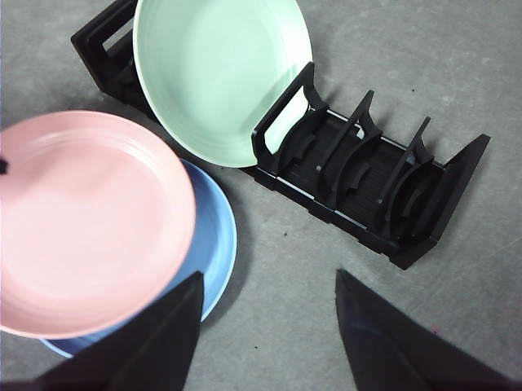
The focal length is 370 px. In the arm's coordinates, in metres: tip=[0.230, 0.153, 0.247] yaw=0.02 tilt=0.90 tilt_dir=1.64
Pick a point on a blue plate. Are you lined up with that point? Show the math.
Blue plate: at (210, 256)
Going straight down, the gripper lands at: (282, 359)
Gap right in the image ~ -0.066 m
Gap up in the image ~ 0.088 m
Image right, in the arm's axes = (cos(yaw), sin(yaw)) = (cos(0.02), sin(0.02)) = (1.000, 0.020)
Image up, in the arm's axes = (-sin(yaw), cos(yaw)) = (-0.020, 1.000)
Move = gap right * image right + gap up * image up = -0.066 * (1.000, 0.020) + 0.088 * (-0.020, 1.000) = (-0.068, 0.087) m
Goal = tip + move = (0.230, 0.153) + (-0.068, 0.087) = (0.162, 0.240) m
Length of the move = sqrt((-0.068)**2 + 0.087**2) = 0.110 m
Lined up (within 0.02 m)? 0.110 >= 0.02, so no
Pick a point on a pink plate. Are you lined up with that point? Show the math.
Pink plate: at (99, 211)
Going straight down, the gripper lands at: (282, 359)
Gap right in the image ~ -0.157 m
Gap up in the image ~ 0.111 m
Image right, in the arm's axes = (cos(yaw), sin(yaw)) = (cos(0.02), sin(0.02)) = (1.000, 0.020)
Image up, in the arm's axes = (-sin(yaw), cos(yaw)) = (-0.020, 1.000)
Move = gap right * image right + gap up * image up = -0.157 * (1.000, 0.020) + 0.111 * (-0.020, 1.000) = (-0.159, 0.108) m
Goal = tip + move = (0.230, 0.153) + (-0.159, 0.108) = (0.071, 0.261) m
Length of the move = sqrt((-0.159)**2 + 0.108**2) = 0.192 m
Lined up (within 0.02 m)? 0.192 >= 0.02, so no
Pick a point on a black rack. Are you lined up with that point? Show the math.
Black rack: at (373, 186)
Going straight down, the gripper lands at: (282, 359)
Gap right in the image ~ 0.097 m
Gap up in the image ~ 0.163 m
Image right, in the arm's axes = (cos(yaw), sin(yaw)) = (cos(0.02), sin(0.02)) = (1.000, 0.020)
Image up, in the arm's axes = (-sin(yaw), cos(yaw)) = (-0.020, 1.000)
Move = gap right * image right + gap up * image up = 0.097 * (1.000, 0.020) + 0.163 * (-0.020, 1.000) = (0.094, 0.165) m
Goal = tip + move = (0.230, 0.153) + (0.094, 0.165) = (0.324, 0.318) m
Length of the move = sqrt(0.094**2 + 0.165**2) = 0.190 m
Lined up (within 0.02 m)? 0.190 >= 0.02, so no
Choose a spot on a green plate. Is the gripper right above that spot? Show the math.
Green plate: at (216, 60)
Going straight down, the gripper lands at: (282, 359)
Gap right in the image ~ -0.059 m
Gap up in the image ~ 0.258 m
Image right, in the arm's axes = (cos(yaw), sin(yaw)) = (cos(0.02), sin(0.02)) = (1.000, 0.020)
Image up, in the arm's axes = (-sin(yaw), cos(yaw)) = (-0.020, 1.000)
Move = gap right * image right + gap up * image up = -0.059 * (1.000, 0.020) + 0.258 * (-0.020, 1.000) = (-0.064, 0.257) m
Goal = tip + move = (0.230, 0.153) + (-0.064, 0.257) = (0.166, 0.410) m
Length of the move = sqrt((-0.064)**2 + 0.257**2) = 0.265 m
Lined up (within 0.02 m)? 0.265 >= 0.02, so no
